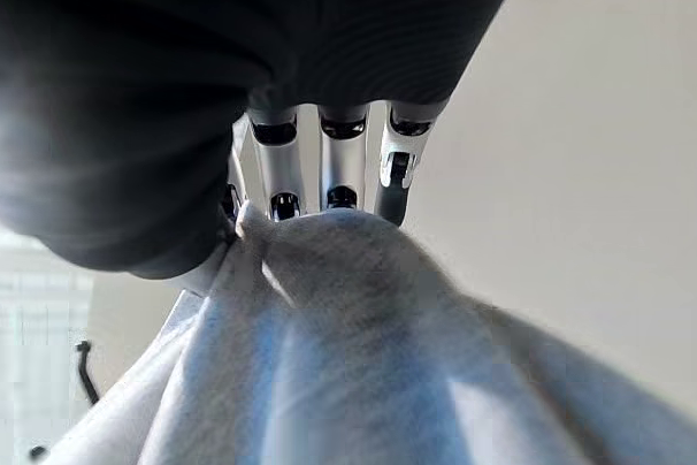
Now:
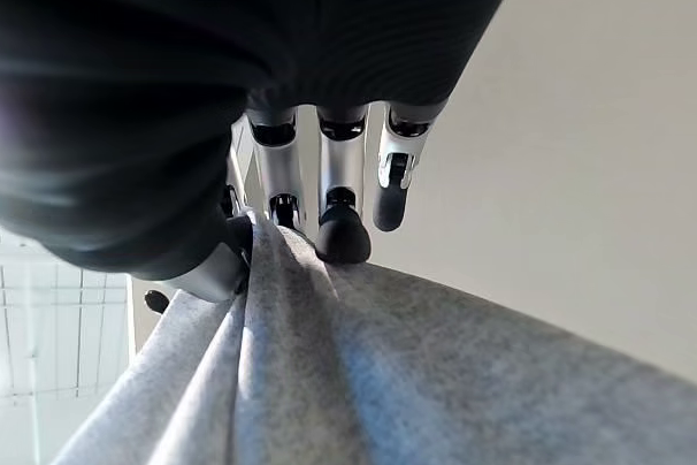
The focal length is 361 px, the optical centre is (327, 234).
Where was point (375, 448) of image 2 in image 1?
out of view
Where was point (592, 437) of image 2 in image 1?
out of view
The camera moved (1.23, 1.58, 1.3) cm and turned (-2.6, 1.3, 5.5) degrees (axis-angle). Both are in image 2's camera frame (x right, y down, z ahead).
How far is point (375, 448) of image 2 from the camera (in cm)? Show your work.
In image 1: out of view, so can't triangulate
Estimated depth ≈ 7.5 cm
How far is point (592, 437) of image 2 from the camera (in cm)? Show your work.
In image 1: out of view, so can't triangulate
Estimated depth ≈ 7.3 cm
